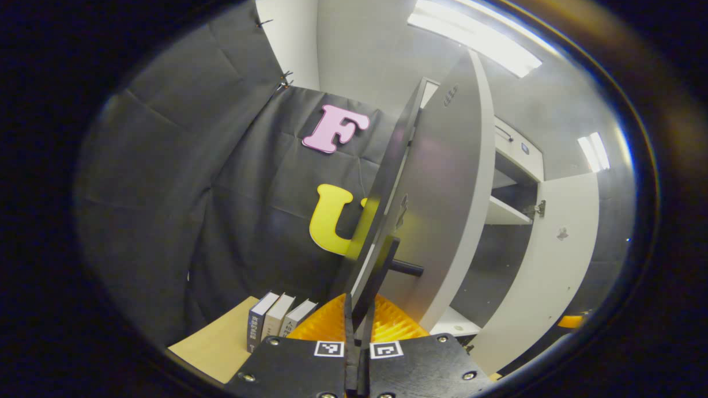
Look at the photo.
Between the spot at pixel column 365, row 118 and the spot at pixel column 435, row 180, the one that lies farther from the camera is the spot at pixel column 365, row 118.
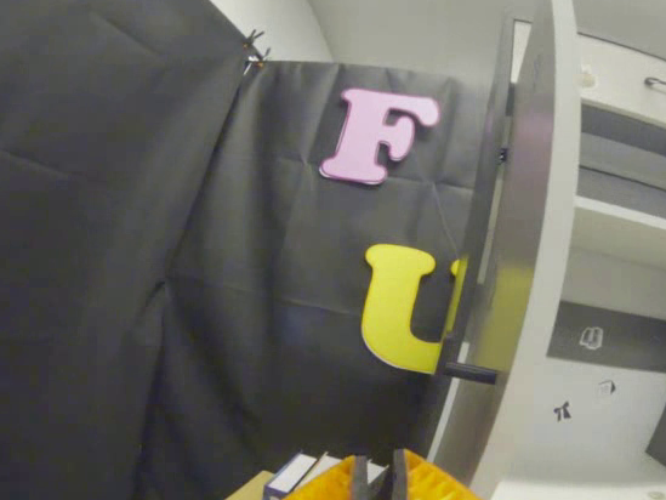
Between the spot at pixel column 186, row 365 and the spot at pixel column 61, row 410, the one that lies farther from the camera is the spot at pixel column 186, row 365.
